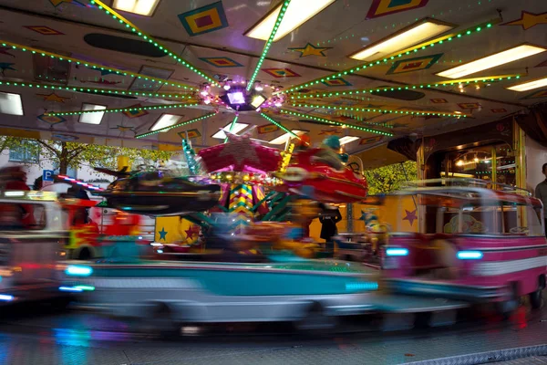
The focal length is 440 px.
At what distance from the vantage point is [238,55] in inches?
311

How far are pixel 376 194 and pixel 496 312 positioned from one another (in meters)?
2.07

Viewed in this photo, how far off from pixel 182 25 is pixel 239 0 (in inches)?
46.8

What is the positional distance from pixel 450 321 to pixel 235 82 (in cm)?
606

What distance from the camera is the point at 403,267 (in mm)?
5387

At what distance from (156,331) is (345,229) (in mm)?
11265

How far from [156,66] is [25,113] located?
556 cm

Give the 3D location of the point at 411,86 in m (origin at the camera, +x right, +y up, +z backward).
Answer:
(2.70, 1.88, -8.62)

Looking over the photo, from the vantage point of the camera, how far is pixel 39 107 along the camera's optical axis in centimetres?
1119

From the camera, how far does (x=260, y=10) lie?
6277 mm

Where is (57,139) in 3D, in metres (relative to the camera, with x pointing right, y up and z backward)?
(-7.34, 1.47, -14.98)

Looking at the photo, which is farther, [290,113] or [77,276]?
[290,113]

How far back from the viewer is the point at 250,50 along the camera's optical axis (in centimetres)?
773

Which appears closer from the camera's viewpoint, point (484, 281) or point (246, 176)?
point (484, 281)

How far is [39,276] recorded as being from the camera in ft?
15.9

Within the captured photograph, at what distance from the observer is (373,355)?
3.66 metres

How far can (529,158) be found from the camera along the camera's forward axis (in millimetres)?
11039

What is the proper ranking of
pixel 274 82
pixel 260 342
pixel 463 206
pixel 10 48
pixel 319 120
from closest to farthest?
1. pixel 260 342
2. pixel 463 206
3. pixel 10 48
4. pixel 274 82
5. pixel 319 120

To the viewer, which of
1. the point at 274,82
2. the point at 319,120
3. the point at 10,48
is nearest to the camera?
the point at 10,48

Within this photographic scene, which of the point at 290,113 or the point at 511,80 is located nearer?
the point at 511,80

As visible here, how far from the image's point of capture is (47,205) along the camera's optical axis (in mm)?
5219

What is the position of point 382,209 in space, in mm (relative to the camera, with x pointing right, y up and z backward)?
(2654, -655, -10727)

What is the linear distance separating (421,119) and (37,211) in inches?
396
